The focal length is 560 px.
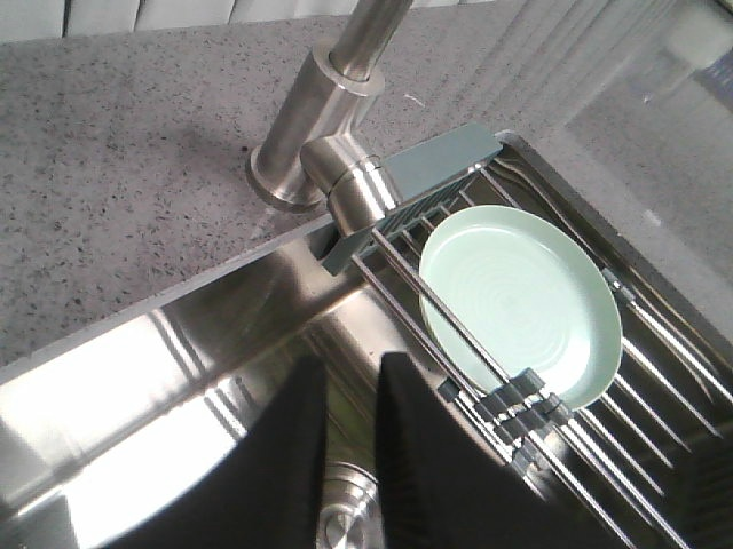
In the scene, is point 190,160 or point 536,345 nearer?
point 190,160

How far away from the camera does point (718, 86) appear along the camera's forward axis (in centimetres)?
108.7

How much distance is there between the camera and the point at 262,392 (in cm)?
42.9

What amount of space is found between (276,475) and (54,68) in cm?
33.5

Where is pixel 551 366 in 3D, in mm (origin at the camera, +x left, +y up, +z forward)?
(-161, -92, 461)

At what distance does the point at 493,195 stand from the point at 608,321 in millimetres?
154

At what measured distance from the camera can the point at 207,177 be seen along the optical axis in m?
0.334

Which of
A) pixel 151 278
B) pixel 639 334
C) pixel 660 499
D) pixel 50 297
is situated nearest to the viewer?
pixel 50 297

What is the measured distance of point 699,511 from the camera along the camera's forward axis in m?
0.435

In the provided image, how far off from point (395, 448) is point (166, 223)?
0.240 meters

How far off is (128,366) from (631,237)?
1.514ft

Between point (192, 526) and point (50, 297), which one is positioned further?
point (50, 297)

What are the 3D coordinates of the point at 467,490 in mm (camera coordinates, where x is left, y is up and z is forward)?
(-14, -29, 69)

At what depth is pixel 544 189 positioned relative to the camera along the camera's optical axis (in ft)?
1.852

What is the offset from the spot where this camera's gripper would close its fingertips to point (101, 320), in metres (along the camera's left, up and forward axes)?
(0.115, 0.000, 0.137)

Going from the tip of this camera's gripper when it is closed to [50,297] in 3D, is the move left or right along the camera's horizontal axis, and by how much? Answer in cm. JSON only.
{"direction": "left", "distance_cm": 13.6}

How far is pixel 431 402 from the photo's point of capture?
94mm

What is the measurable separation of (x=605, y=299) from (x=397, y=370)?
43.9cm

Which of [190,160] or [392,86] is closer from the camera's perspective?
[190,160]

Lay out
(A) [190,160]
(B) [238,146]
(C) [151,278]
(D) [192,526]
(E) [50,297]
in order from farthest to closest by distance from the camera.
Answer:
(B) [238,146]
(A) [190,160]
(C) [151,278]
(E) [50,297]
(D) [192,526]

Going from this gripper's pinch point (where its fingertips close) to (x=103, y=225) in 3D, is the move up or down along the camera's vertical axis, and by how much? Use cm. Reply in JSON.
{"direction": "up", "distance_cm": 4.4}

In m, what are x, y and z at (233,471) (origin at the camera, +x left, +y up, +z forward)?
(0.016, -0.028, 0.074)

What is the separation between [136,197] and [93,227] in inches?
1.20

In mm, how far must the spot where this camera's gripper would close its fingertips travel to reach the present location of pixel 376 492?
316

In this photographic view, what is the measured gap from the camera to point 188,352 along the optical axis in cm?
34.6

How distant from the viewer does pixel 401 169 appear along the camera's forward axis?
0.426m

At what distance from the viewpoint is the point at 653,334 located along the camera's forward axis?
502mm
